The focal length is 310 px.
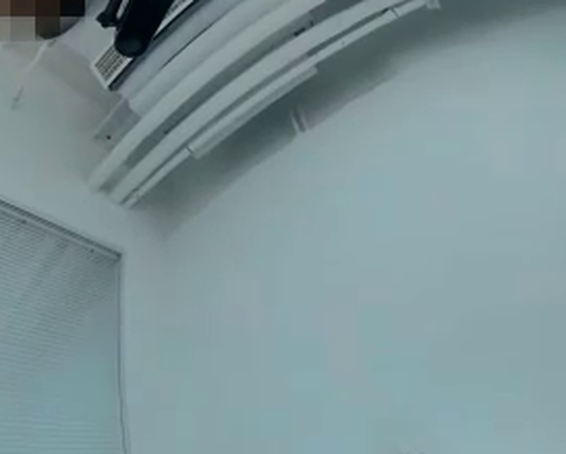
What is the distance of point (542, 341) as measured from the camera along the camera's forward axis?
69.2 cm

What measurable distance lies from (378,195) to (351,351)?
0.642 meters

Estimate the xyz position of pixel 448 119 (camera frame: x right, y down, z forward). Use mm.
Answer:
(690, -502, 1288)

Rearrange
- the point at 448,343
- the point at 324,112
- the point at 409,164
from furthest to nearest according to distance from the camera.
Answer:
the point at 324,112 → the point at 409,164 → the point at 448,343

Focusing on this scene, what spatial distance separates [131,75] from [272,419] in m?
1.781

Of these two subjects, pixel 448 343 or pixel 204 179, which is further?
pixel 204 179

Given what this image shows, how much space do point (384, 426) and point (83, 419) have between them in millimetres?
1204

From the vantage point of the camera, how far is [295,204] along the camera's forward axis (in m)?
1.519

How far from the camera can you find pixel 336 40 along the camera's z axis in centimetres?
155.0

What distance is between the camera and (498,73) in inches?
50.32

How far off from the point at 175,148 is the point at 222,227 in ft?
1.679

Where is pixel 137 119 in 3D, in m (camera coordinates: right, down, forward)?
(-0.914, -0.717, 2.018)

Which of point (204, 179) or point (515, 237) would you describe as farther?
point (204, 179)

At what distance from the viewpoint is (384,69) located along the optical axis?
1.687m

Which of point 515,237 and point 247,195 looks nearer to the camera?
point 515,237

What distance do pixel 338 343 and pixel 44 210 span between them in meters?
1.579

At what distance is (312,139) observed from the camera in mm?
1690

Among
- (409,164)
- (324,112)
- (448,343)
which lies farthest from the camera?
(324,112)

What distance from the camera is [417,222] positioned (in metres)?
1.120

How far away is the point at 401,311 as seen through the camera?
0.983 meters

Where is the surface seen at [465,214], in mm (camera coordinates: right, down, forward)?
(641, -75, 1034)

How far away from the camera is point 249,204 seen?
5.607ft

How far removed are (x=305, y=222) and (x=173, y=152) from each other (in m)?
0.896
